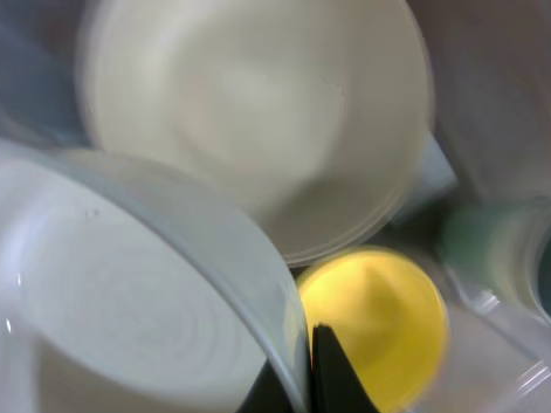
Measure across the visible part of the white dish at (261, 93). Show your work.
Physical size: about 19.8 cm
Edges: (90, 132), (426, 132)
Size in the image = 426 - 90 = 336 px
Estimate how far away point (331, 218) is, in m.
0.26
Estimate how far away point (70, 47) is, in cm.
26.9
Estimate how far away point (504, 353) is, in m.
0.35
